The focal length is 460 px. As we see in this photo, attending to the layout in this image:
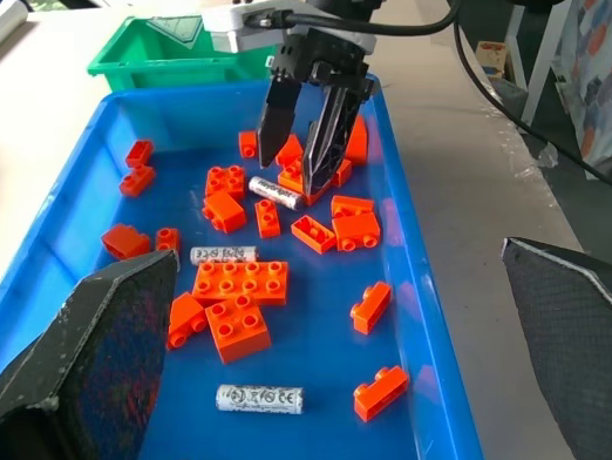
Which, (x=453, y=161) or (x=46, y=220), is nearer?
(x=46, y=220)

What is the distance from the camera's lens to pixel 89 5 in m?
0.87

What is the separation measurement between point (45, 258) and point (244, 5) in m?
0.18

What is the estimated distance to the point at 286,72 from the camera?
0.911 feet

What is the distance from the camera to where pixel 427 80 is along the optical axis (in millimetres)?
462

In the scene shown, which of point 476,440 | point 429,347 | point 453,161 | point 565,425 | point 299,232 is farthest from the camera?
point 453,161

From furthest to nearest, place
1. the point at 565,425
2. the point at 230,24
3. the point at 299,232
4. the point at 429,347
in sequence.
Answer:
the point at 299,232 → the point at 230,24 → the point at 429,347 → the point at 565,425

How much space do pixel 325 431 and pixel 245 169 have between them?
216mm

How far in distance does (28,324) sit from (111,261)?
0.08 m

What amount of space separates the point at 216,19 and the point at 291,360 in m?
0.20

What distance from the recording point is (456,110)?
16.74 inches

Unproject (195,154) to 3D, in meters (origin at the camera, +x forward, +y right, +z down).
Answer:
(0.394, -0.095, -0.064)

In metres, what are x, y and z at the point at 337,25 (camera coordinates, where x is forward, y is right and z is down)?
(0.260, 0.017, -0.114)

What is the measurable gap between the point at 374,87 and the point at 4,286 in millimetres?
274

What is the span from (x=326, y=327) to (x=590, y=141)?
4.382 ft

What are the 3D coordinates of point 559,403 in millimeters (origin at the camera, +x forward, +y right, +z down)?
(79, 44, 30)

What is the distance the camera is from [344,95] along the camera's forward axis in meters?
0.28

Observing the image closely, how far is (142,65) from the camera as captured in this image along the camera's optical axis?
1.214 ft

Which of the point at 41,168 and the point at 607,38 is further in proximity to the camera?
the point at 607,38

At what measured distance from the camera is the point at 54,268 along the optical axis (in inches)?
10.73

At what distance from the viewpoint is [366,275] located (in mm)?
292

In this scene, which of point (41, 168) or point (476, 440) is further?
point (41, 168)

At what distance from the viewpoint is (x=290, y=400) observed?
23.0 centimetres
